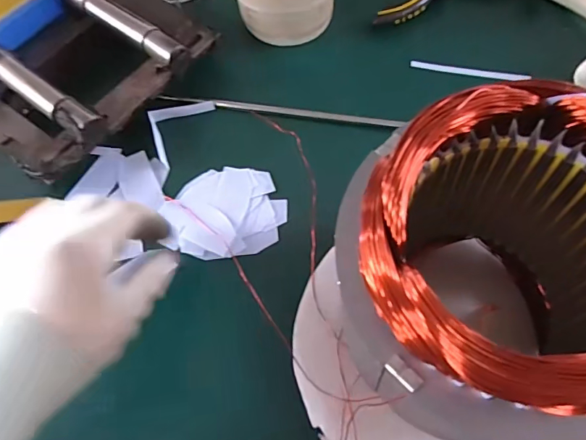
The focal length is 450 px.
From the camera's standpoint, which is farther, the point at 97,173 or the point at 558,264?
the point at 97,173

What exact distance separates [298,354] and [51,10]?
386 mm

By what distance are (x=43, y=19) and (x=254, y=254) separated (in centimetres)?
29.9

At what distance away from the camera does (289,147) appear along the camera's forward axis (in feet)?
1.275

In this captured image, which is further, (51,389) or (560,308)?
(560,308)

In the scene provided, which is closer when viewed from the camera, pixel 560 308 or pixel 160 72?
pixel 560 308

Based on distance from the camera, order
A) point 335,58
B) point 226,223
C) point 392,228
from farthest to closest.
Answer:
point 335,58 > point 226,223 > point 392,228

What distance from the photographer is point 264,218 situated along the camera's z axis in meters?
0.367

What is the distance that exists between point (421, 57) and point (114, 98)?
0.924 ft

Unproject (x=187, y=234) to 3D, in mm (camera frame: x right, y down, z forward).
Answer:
(-83, 12, 366)

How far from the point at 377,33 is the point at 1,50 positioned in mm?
334

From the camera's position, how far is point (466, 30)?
1.459 feet

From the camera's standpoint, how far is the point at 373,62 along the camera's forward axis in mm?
441

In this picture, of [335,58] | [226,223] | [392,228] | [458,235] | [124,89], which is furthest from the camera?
[335,58]

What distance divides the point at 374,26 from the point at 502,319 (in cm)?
30.4

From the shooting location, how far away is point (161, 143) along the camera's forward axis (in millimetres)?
407

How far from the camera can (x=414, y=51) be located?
43.3 cm

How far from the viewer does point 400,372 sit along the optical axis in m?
0.171

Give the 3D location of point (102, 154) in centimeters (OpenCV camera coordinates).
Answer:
(-16.4, -5.6, 40.7)

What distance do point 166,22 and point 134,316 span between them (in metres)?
0.287

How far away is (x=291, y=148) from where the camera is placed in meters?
0.387

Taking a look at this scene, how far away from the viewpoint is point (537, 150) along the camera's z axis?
20.7cm

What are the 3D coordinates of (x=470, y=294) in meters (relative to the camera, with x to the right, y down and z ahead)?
(0.125, 0.053, 0.309)
